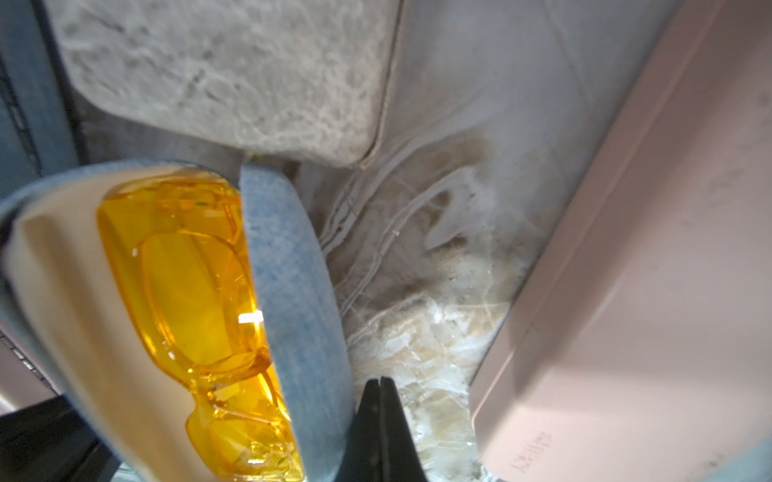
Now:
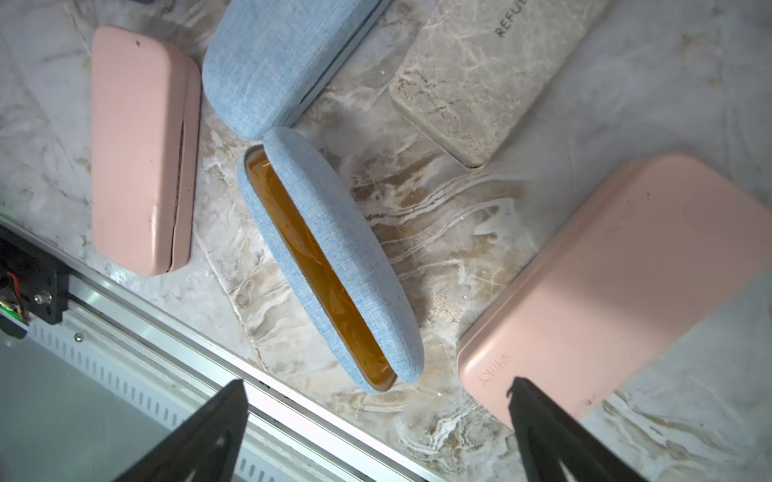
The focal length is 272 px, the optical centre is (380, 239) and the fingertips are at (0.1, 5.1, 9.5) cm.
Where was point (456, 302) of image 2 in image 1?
[443, 346]
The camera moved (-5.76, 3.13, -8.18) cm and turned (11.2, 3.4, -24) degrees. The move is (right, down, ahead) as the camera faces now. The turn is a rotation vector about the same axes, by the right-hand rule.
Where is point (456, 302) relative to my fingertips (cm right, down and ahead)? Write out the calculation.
Match in image 1: (443, 346)
Lens distortion: small
Corrected for the turn = (443, 346) rotated by (-11.2, -3.4, 24) degrees = (367, 426)
Parallax in y = 426 − 302 = 124 px
Pixels from centre = 426 − 239 = 187 px
Depth = (focal length × move down − pixels from centre × move ahead) / parallax = (272 × 3.13 − 187 × (-8.18)) / 124 = (851.36 − (-1529.66)) / 124 = 2381.02 / 124 = 19.2 cm
Right of the camera ≈ 5.4 cm
Down from the camera ≈ 4.2 cm
From the fingertips = (right, down, depth) − fingertips = (5.4, 4.2, 19.2) − (0.1, 5.1, 9.5) = (5.3, -0.9, 9.7) cm
Between the fingers? no
